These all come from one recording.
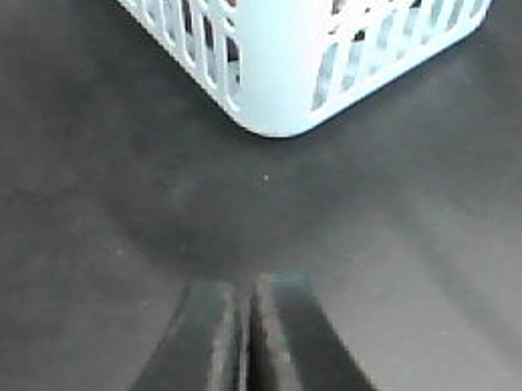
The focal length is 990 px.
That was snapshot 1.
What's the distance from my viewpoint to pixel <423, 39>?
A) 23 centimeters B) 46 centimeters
B) 46 centimeters
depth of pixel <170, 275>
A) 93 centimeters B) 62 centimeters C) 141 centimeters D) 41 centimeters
D) 41 centimeters
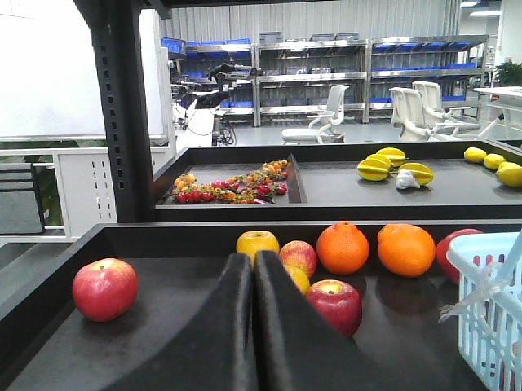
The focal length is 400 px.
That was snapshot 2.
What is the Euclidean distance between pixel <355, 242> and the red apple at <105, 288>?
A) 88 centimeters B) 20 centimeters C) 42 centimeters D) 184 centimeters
C) 42 centimeters
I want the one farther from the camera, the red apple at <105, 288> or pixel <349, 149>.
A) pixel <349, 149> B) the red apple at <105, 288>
A) pixel <349, 149>
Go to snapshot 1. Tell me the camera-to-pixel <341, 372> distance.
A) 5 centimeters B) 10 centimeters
B) 10 centimeters
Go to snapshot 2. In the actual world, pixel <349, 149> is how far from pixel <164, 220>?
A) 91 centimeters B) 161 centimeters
A) 91 centimeters
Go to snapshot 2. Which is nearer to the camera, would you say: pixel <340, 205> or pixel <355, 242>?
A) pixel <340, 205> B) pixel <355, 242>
B) pixel <355, 242>
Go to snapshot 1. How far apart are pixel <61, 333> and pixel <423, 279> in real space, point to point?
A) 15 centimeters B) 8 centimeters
A) 15 centimeters
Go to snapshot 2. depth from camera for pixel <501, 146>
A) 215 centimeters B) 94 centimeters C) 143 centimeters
C) 143 centimeters
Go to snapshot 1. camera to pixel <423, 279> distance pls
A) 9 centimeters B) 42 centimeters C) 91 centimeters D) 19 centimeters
B) 42 centimeters
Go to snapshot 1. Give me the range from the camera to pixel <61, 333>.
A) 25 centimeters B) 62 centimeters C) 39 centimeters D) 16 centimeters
C) 39 centimeters
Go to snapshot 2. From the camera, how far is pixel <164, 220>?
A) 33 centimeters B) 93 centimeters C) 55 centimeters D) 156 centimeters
B) 93 centimeters
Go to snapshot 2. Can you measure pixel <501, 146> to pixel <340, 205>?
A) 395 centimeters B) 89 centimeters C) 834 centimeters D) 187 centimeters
B) 89 centimeters
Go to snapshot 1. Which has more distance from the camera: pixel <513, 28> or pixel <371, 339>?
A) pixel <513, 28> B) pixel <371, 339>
A) pixel <513, 28>
